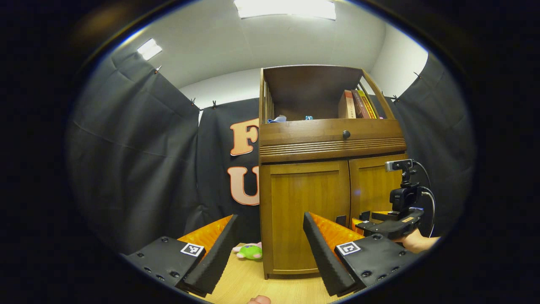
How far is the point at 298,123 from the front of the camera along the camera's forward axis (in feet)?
1.442

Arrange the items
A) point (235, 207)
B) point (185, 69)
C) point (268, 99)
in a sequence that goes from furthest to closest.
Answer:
point (185, 69), point (235, 207), point (268, 99)

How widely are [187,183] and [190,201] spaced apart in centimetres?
14.9

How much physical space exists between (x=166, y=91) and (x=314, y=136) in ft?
3.377

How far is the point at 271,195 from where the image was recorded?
381 millimetres

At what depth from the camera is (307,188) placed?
37.2cm

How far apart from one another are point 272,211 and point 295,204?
7.1cm

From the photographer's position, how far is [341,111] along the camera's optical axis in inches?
27.27

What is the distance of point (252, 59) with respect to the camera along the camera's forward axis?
69.24 inches

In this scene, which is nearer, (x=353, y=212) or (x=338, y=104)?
(x=353, y=212)

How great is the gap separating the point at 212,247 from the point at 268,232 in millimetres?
341

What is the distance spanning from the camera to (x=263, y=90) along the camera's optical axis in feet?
1.870

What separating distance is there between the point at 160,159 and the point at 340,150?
34.73 inches

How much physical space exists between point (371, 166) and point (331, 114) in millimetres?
583

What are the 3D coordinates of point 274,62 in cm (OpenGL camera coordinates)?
(9.4, 180.7, -183.3)

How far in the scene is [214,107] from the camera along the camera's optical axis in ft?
3.874

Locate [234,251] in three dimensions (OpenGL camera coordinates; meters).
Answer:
(-0.194, -0.622, -0.558)

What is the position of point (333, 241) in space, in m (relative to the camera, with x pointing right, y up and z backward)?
(0.052, -0.080, -0.078)

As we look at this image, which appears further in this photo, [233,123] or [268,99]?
[233,123]

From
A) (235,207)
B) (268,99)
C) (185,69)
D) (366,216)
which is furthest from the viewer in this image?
(185,69)

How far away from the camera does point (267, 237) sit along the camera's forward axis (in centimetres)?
34.7

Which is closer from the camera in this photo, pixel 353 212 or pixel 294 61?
pixel 353 212

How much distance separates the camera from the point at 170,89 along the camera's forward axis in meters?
0.707
